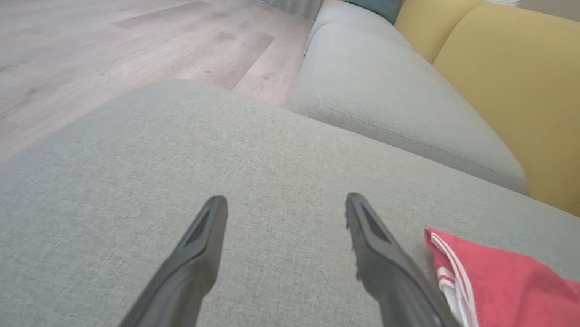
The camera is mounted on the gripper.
Need to know the nearer one: pixel (366, 326) or pixel (309, 103).
=> pixel (366, 326)
Need to know the nearer one: pixel (11, 188) or pixel (473, 82).
=> pixel (11, 188)
Need to know the nearer one: pixel (106, 9) or pixel (349, 289).
=> pixel (349, 289)
